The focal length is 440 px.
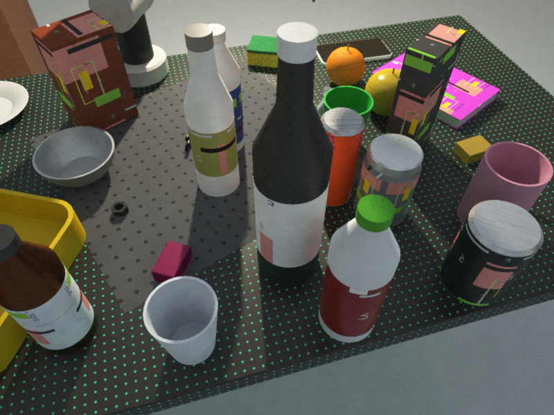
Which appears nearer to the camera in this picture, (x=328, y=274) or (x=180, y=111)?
(x=328, y=274)

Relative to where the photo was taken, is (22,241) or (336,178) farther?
(336,178)

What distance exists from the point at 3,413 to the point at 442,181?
605mm

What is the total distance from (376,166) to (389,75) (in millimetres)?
251

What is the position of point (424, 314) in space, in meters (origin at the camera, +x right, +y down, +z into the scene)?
(0.170, 0.123, 0.503)

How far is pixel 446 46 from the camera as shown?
53.4cm

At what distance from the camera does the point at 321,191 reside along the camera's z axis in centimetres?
41.7

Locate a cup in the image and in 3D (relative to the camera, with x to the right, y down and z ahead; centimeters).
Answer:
(183, 318), at (-10.3, 12.3, 48.2)

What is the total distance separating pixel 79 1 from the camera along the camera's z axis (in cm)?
232.2

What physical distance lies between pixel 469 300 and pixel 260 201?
0.272m

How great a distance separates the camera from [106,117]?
69.4 centimetres

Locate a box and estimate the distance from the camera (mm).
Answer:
[87, 70], 627 mm

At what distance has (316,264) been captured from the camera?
52.8cm

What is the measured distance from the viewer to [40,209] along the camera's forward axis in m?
0.567

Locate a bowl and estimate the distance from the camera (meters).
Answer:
(75,156), 0.660 meters

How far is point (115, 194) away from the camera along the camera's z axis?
62.0 cm

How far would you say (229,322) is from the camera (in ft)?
1.624

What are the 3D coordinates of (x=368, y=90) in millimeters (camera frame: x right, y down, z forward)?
(149, -189, 707)

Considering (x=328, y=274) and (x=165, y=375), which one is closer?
(x=328, y=274)

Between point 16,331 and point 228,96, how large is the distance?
1.147ft
